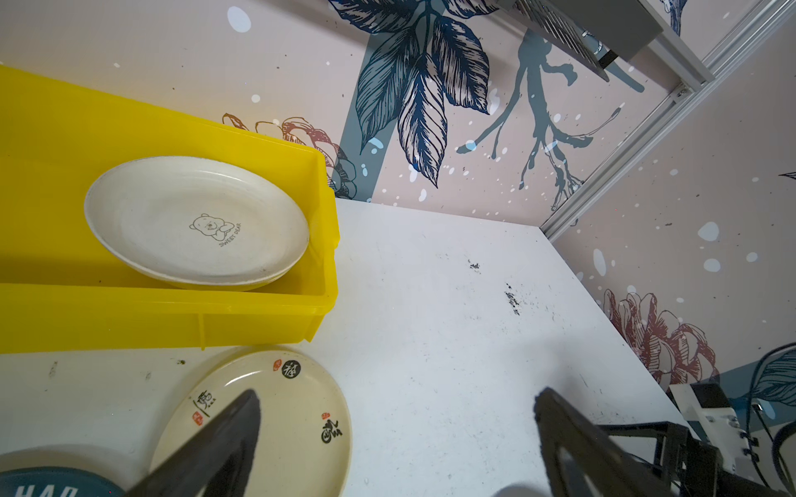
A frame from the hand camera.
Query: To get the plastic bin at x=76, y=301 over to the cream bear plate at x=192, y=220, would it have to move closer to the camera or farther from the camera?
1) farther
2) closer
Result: 1) farther
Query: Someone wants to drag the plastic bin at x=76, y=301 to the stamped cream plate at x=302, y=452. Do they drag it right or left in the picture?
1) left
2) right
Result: 2) right
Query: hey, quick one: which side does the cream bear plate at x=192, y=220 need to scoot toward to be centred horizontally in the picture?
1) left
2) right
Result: 2) right
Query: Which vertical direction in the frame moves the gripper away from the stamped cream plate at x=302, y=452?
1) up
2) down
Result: 1) up
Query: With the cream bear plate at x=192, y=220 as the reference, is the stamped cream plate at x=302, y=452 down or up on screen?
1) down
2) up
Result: 1) down
